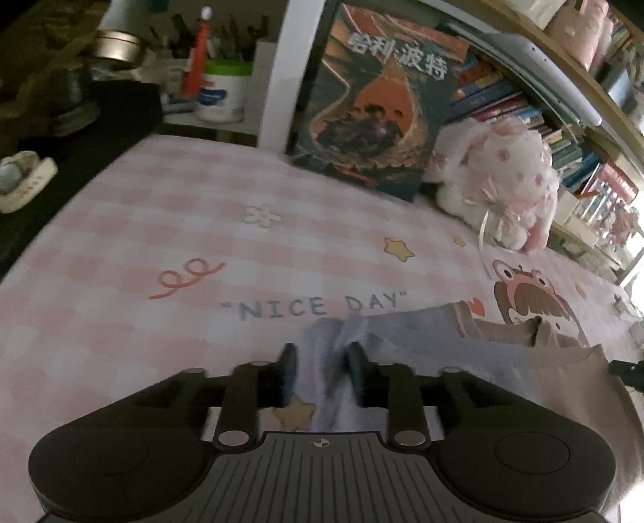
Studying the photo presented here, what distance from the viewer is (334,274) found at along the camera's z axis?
24.9 centimetres

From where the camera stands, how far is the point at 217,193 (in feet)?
0.937

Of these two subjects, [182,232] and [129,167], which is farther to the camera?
[129,167]

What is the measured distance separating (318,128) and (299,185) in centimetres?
7.9

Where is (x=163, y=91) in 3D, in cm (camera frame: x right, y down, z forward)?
(-27.5, -32.1, 39.2)

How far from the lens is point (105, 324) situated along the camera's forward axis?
160 mm

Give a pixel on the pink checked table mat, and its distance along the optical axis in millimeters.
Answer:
[168,225], 237 millimeters

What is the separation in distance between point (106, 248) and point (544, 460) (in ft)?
0.929

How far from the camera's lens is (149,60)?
349 mm

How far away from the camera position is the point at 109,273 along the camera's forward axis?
0.187 meters

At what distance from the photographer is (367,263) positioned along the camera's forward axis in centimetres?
27.1

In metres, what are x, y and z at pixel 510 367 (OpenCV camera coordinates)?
(0.161, 0.077, 0.214)

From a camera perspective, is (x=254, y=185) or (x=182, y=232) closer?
(x=182, y=232)

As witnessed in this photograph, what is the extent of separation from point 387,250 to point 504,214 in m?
0.201

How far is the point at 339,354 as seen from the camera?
188 millimetres

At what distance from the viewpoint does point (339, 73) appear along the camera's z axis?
11.79 inches

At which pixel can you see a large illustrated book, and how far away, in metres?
(378, 104), 0.309 metres

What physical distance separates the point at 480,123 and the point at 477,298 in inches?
9.61

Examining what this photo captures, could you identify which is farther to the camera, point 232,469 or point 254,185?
point 254,185
